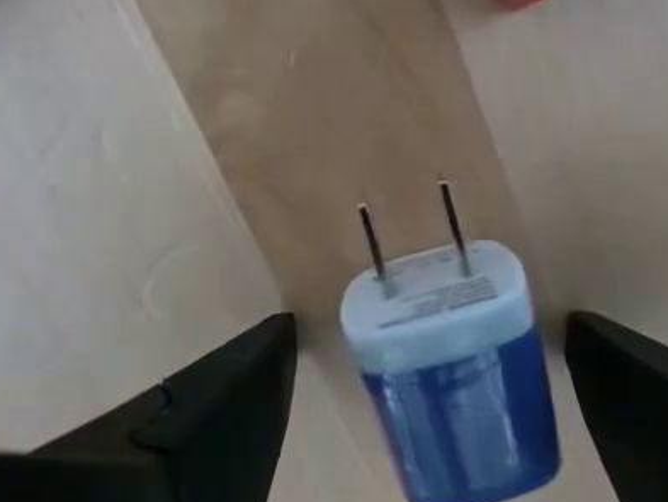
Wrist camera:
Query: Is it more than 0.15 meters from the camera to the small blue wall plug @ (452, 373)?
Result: no
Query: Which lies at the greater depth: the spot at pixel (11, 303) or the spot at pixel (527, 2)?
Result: the spot at pixel (11, 303)
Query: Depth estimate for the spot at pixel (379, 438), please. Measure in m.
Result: about 0.116 meters
